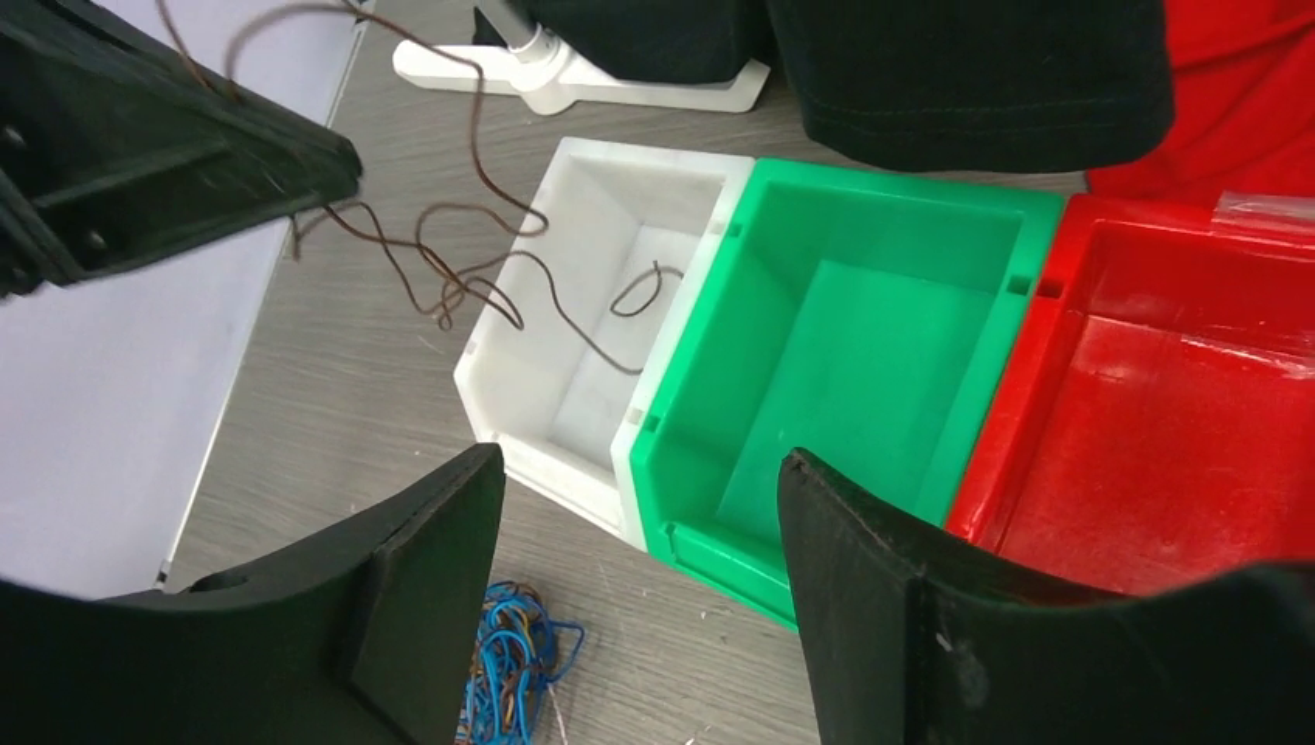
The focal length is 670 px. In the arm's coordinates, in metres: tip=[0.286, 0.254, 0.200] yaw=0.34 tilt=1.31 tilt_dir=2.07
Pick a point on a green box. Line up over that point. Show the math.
Green box: at (847, 340)
Going straight down, the gripper lands at: (856, 558)
Error right in the image ~ 0.009 m
Error up in the image ~ 0.102 m
Image right, in the arm's axes = (cos(yaw), sin(yaw)) = (cos(0.34), sin(0.34)) = (0.943, 0.333)
Image up, in the arm's axes = (-sin(yaw), cos(yaw)) = (-0.333, 0.943)
Move = error right * image right + error up * image up = 0.009 * (0.943, 0.333) + 0.102 * (-0.333, 0.943) = (-0.025, 0.099) m
Goal = tip + move = (0.286, 0.254) + (-0.025, 0.099) = (0.261, 0.353) m
Distance to move = sqrt((-0.025)**2 + 0.099**2) = 0.102 m
Lined up already (within 0.02 m)? 0.102 >= 0.02, so no
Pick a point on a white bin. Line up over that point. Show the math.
White bin: at (636, 202)
Going straight down, the gripper lands at: (856, 558)
Error right in the image ~ -0.088 m
Error up in the image ~ 0.196 m
Image right, in the arm's axes = (cos(yaw), sin(yaw)) = (cos(0.34), sin(0.34)) = (0.943, 0.333)
Image up, in the arm's axes = (-sin(yaw), cos(yaw)) = (-0.333, 0.943)
Move = error right * image right + error up * image up = -0.088 * (0.943, 0.333) + 0.196 * (-0.333, 0.943) = (-0.148, 0.156) m
Goal = tip + move = (0.286, 0.254) + (-0.148, 0.156) = (0.138, 0.410) m
Distance to move = sqrt((-0.148)**2 + 0.156**2) = 0.215 m
Lined up already (within 0.02 m)? 0.215 >= 0.02, so no
